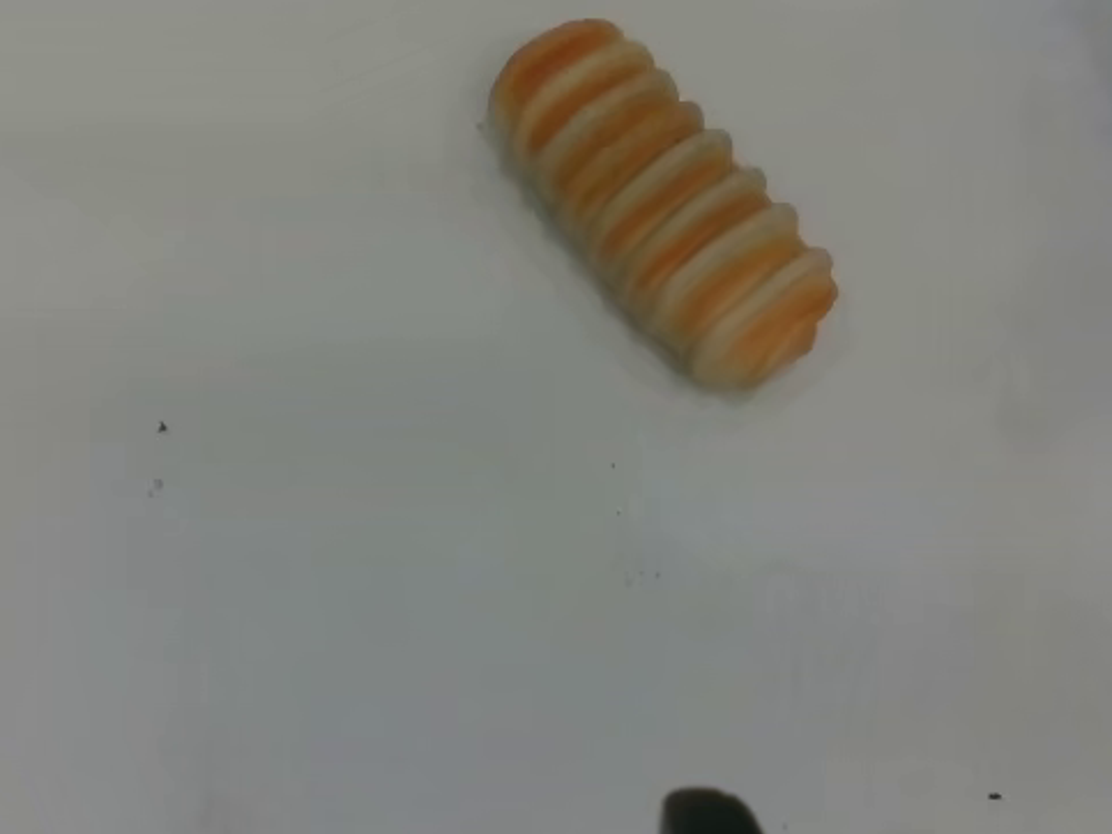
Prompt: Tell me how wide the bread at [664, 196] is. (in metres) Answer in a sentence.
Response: The width of the bread at [664, 196] is 0.062 metres.

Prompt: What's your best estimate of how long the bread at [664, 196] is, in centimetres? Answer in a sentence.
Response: The estimate for the length of the bread at [664, 196] is 14.6 centimetres.

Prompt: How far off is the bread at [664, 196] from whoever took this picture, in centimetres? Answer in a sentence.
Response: From where the picture was taken, the bread at [664, 196] is about 47.2 centimetres away.

